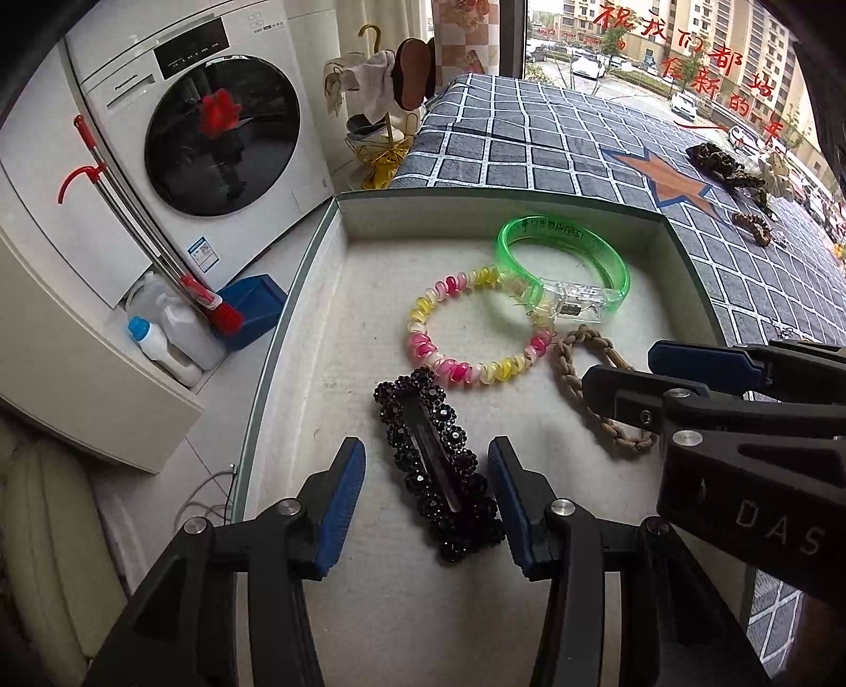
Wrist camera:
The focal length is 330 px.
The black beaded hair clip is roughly 3 cm across.
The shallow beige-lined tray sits 10 cm from the camera.
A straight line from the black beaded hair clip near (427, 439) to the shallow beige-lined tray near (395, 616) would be 8 cm long.
